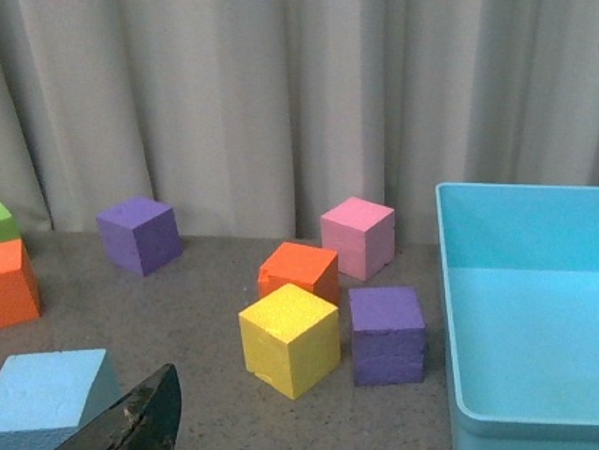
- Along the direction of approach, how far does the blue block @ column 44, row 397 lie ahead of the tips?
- 17.1 cm forward.
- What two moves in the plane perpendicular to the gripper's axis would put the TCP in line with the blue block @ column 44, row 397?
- It's 19.2 cm to the left and 17.2 cm down.
